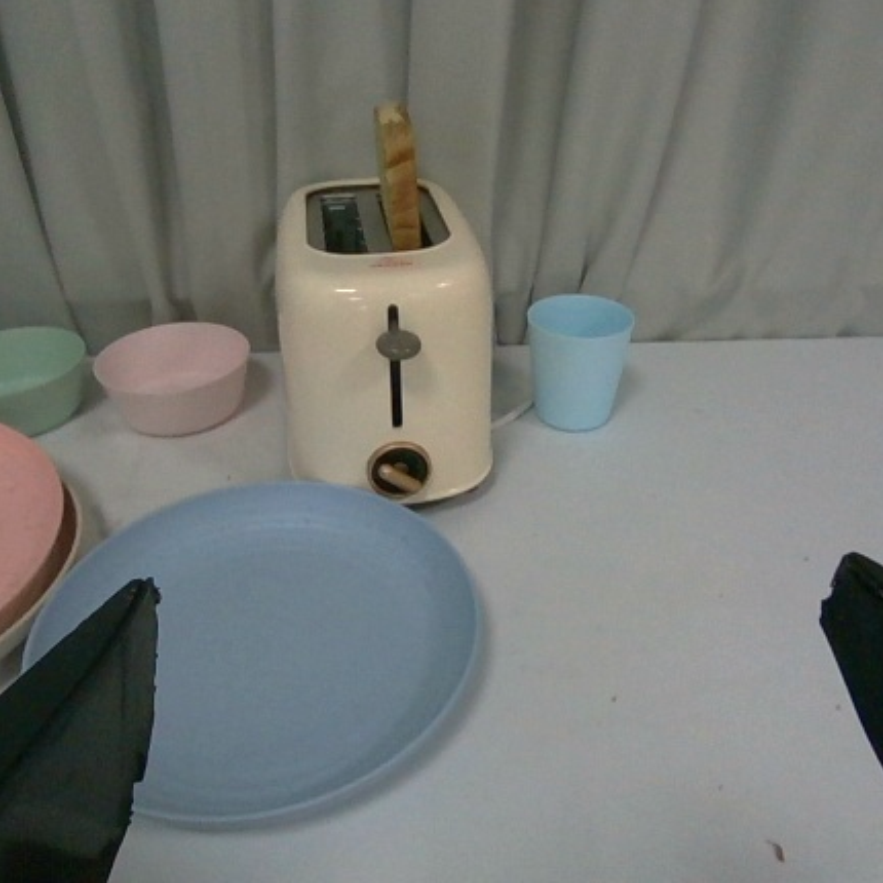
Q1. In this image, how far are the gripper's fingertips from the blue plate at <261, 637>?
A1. 363 mm.

